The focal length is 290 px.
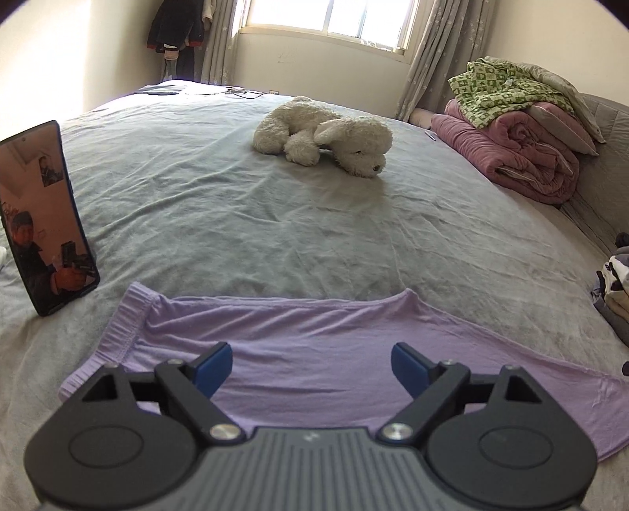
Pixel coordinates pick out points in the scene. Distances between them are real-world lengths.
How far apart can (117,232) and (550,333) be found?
21.91 inches

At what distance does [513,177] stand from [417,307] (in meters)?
0.93

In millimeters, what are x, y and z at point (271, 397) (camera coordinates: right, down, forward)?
(-26, 78, 179)

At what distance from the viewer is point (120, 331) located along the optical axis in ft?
0.58

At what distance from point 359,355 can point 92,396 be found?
187mm

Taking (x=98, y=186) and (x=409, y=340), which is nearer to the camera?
(x=409, y=340)

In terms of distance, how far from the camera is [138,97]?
930 millimetres

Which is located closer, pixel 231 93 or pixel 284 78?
pixel 231 93

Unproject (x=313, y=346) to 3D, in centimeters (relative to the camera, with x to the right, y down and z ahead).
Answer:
(0.2, 5.2, 21.7)

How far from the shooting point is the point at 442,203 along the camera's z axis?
532 mm

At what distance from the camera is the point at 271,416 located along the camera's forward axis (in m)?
0.17

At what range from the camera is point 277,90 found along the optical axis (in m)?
2.10

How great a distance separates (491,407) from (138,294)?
227 mm

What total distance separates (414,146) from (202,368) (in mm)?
1034

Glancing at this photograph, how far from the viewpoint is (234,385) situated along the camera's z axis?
179 millimetres

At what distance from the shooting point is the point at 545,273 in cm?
42.9

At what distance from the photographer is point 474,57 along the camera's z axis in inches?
65.36

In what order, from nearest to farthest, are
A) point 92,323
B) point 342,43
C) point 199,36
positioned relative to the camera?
point 92,323
point 199,36
point 342,43

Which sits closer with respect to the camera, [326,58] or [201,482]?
[201,482]

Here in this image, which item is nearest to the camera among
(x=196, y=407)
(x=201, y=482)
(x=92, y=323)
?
(x=201, y=482)

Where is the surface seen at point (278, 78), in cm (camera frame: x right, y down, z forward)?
(-27.3, -165.6, 203.6)

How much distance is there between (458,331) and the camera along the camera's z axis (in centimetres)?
26.3

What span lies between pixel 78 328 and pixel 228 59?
2.47 m
